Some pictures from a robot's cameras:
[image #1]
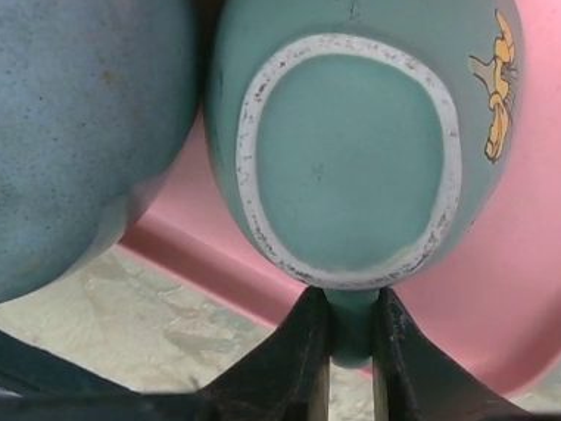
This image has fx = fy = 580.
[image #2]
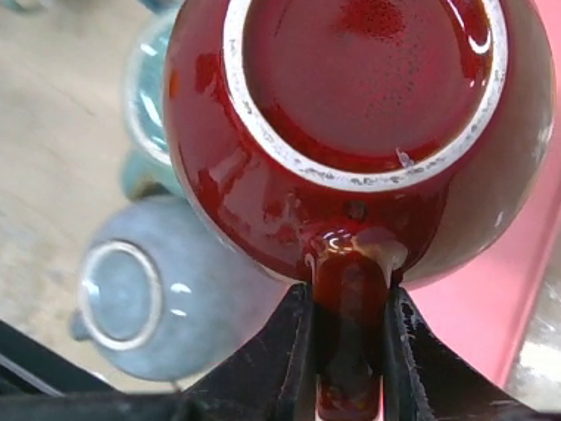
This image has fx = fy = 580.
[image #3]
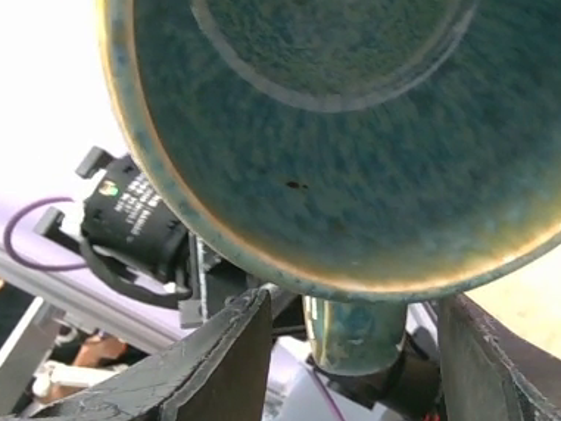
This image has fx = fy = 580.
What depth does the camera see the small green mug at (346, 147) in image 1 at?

The distance from the camera to the small green mug at (346, 147) in image 1 comes out to 10.4 cm.

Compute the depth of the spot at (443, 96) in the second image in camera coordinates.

The spot at (443, 96) in the second image is at a depth of 11.0 cm.

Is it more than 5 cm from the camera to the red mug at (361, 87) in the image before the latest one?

yes

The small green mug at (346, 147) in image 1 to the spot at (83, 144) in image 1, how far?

Taking depth into account, the small green mug at (346, 147) in image 1 and the spot at (83, 144) in image 1 are 4.3 cm apart.

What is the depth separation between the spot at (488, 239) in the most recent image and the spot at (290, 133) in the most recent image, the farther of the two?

Behind the spot at (488, 239) in the most recent image, at a greater camera distance, sits the spot at (290, 133) in the most recent image, by 2.0 cm.

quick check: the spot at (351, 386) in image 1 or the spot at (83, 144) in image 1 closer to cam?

In the depth comparison of the spot at (351, 386) in image 1 and the spot at (83, 144) in image 1, the closer one is the spot at (83, 144) in image 1.

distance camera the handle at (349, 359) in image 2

The picture puts the handle at (349, 359) in image 2 at a depth of 11.9 cm.

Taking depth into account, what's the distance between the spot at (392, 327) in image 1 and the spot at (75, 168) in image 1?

The actual distance between the spot at (392, 327) in image 1 and the spot at (75, 168) in image 1 is close to 6.2 cm.

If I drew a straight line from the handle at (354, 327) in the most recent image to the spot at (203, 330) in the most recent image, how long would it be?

A string stretched from the handle at (354, 327) in the most recent image to the spot at (203, 330) in the most recent image would measure 3.7 cm.

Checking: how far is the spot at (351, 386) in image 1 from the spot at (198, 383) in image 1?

Between the spot at (351, 386) in image 1 and the spot at (198, 383) in image 1, the distance is 5.5 cm.

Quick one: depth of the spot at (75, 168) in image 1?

The spot at (75, 168) in image 1 lies at roughly 9.5 cm from the camera.

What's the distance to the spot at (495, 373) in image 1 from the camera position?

Measured from the camera, the spot at (495, 373) in image 1 is 18.4 cm away.

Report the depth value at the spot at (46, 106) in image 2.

The distance between the lens and the spot at (46, 106) in image 2 is 45.8 cm.

